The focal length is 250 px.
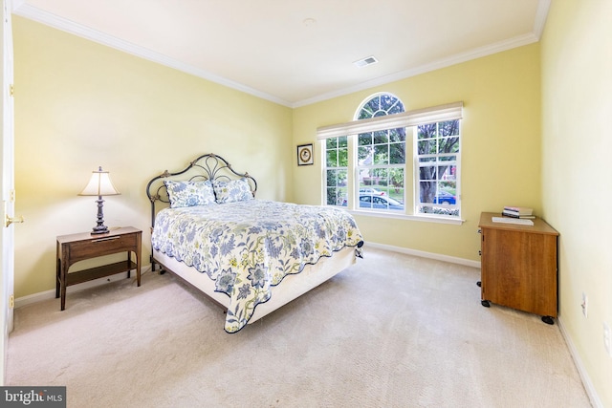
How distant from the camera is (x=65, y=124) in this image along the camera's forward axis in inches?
102

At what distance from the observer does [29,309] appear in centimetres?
232

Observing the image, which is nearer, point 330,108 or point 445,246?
point 445,246

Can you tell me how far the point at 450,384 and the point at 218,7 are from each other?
3512mm

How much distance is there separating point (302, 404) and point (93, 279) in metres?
2.38

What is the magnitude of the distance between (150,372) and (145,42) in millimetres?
3453

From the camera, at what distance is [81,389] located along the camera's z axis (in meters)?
1.44

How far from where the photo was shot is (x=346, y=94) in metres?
4.47

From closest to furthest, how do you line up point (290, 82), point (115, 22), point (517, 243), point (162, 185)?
point (517, 243) → point (115, 22) → point (162, 185) → point (290, 82)

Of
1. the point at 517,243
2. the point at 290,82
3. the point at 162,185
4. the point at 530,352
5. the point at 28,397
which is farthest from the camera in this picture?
the point at 290,82

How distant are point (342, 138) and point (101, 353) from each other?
431cm

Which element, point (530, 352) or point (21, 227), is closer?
point (530, 352)

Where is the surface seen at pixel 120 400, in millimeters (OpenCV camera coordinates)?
(-1028, 1089, 1366)

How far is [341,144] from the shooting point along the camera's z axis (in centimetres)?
473

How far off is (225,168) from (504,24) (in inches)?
158

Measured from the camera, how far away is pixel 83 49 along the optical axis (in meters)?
2.72

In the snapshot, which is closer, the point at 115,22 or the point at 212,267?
the point at 212,267

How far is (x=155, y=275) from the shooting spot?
311 cm

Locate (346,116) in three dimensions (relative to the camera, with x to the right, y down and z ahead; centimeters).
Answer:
(74, -160, 449)

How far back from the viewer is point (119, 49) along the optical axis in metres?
2.96

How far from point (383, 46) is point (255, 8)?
1591 mm

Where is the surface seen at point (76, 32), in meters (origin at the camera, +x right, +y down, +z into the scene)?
(-2.47, -1.85, 2.65)

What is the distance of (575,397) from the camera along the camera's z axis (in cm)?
135
